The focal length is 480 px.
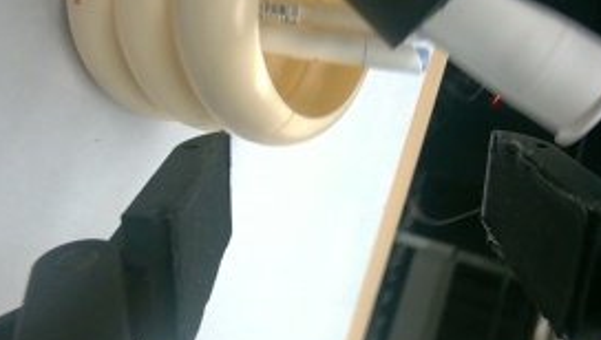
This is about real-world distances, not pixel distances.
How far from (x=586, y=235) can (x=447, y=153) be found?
68.92 inches

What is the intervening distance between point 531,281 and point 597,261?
0.054 ft

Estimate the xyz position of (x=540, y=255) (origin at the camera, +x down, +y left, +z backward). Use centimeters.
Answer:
(1.4, -4.1, -8.1)

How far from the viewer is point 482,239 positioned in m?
1.616

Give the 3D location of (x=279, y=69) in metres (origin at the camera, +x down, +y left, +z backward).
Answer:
(-0.046, 0.009, -0.217)

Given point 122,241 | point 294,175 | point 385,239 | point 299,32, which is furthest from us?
point 385,239

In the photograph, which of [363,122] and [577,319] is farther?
[363,122]

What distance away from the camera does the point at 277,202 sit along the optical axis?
339mm

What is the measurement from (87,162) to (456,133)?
5.496ft

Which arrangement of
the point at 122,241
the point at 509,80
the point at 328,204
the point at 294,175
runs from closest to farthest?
the point at 122,241
the point at 509,80
the point at 294,175
the point at 328,204

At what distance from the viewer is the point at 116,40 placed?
0.177 m

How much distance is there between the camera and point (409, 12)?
11.3 centimetres

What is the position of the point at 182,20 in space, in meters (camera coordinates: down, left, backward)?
(-0.046, 0.036, -0.147)

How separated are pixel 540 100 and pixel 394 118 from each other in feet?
1.136

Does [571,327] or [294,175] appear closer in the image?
[571,327]

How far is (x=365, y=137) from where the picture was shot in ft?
1.396

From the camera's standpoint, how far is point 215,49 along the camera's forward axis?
0.145 metres

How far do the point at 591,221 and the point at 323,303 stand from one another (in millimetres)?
374

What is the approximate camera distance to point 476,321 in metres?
1.581

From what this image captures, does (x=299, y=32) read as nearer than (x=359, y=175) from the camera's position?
Yes

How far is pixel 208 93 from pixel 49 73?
83mm

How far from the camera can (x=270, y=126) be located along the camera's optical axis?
0.169m

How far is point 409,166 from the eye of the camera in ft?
1.878
